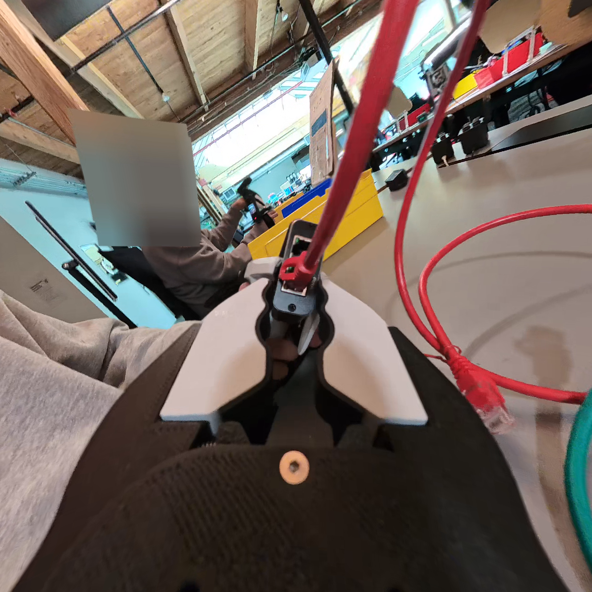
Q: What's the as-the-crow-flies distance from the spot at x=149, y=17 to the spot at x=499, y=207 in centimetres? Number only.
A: 400.1
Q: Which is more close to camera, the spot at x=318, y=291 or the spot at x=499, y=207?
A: spot at x=318, y=291
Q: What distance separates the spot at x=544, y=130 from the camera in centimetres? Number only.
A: 44.7
